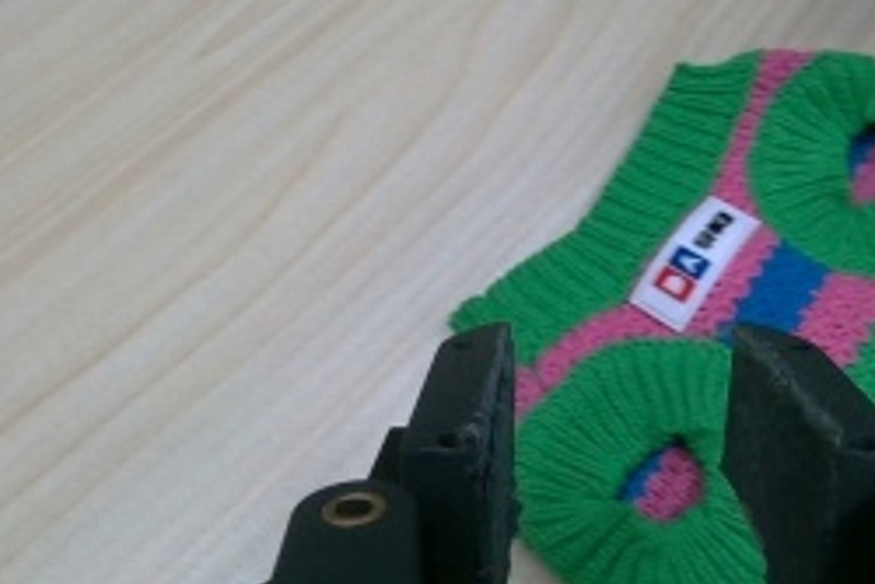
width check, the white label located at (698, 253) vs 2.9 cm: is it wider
no
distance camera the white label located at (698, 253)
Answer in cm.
Roughly 18.3 cm.
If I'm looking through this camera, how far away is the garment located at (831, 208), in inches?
Roughly 7.5 in from the viewpoint.
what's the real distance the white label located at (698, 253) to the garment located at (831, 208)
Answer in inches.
Approximately 1.5 in.
